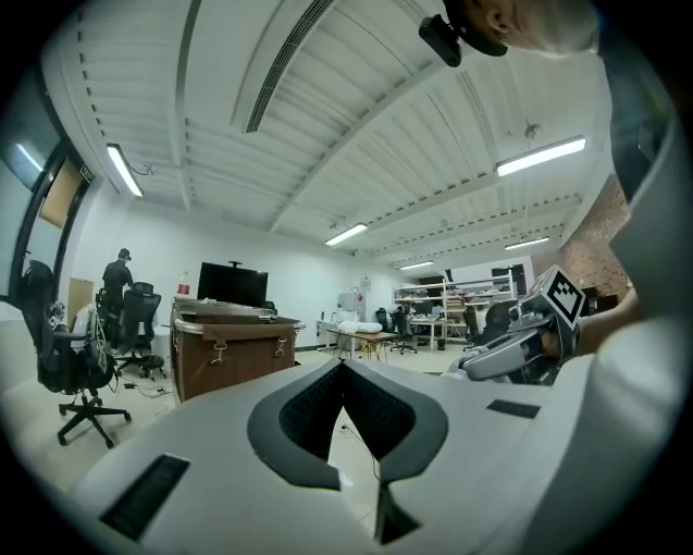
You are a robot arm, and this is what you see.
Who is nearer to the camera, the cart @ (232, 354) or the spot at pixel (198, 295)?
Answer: The cart @ (232, 354) is nearer.
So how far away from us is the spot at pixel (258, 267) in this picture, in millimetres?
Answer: Close to 3319 millimetres.
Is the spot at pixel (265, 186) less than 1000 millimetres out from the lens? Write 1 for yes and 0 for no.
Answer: 0
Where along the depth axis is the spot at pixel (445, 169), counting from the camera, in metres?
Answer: About 1.831 metres.
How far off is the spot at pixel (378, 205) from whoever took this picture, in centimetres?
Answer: It's about 286.4 centimetres away.
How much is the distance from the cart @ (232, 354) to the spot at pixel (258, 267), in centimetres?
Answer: roughly 339.8 centimetres
